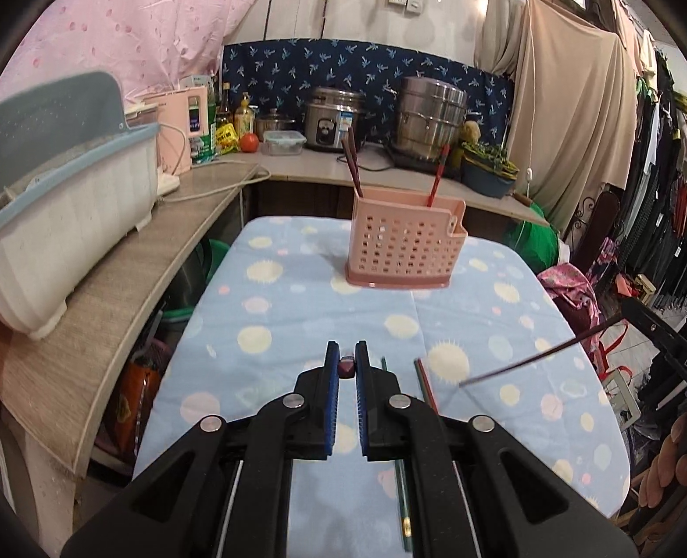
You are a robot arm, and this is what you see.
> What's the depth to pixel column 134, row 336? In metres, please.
about 0.234 m
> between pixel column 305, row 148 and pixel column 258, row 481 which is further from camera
pixel column 305, row 148
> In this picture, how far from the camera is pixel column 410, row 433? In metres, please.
about 0.061 m
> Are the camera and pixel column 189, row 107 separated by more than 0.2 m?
yes
